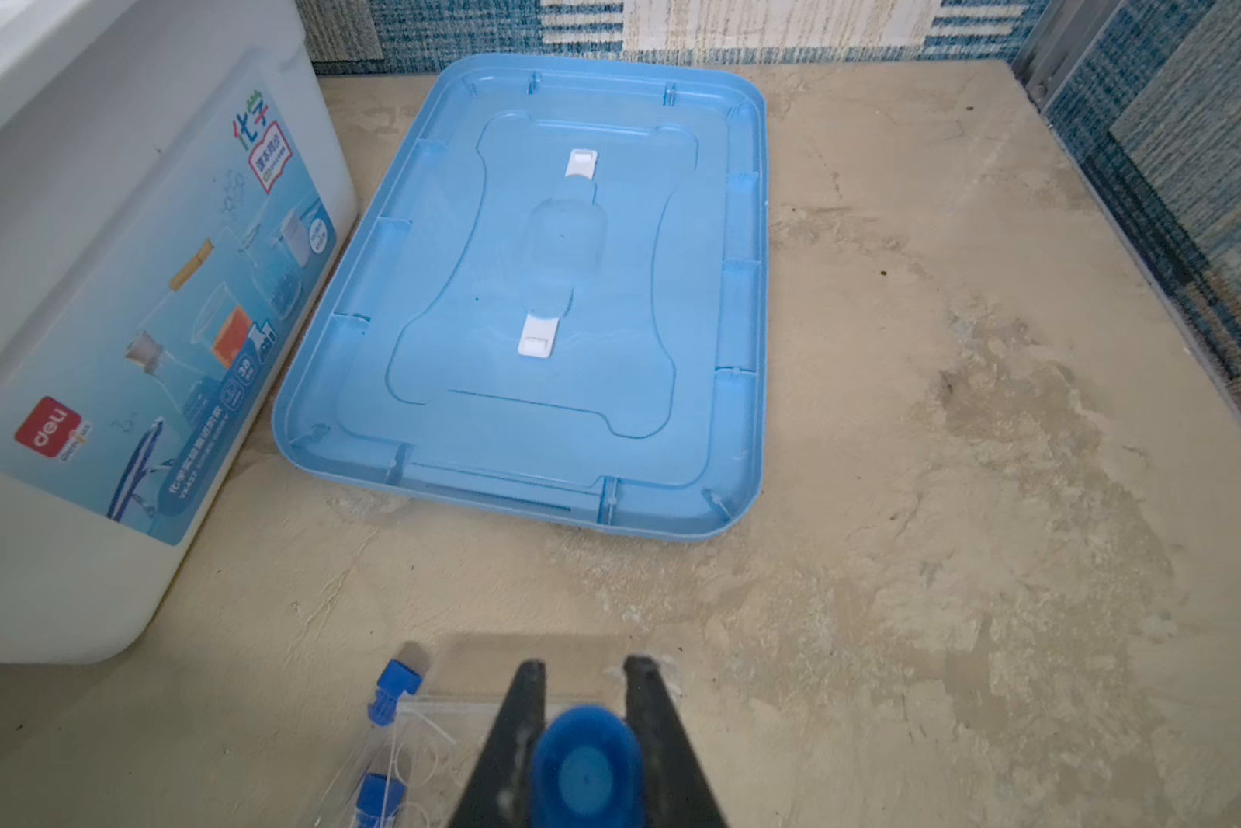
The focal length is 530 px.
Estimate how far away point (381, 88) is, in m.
0.43
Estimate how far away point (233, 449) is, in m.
0.26
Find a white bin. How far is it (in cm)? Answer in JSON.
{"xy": [105, 200], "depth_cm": 17.7}
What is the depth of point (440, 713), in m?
0.22
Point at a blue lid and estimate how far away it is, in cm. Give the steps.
Pixel: (529, 368)
Edges: (344, 260), (765, 314)
Span in the image = √((765 - 344)² + (314 - 260)²) = 424 px
True span ≈ 25.1 cm
Distance = focal length · true span / span in the image = 530 · 25.1 / 424 = 31.4 cm
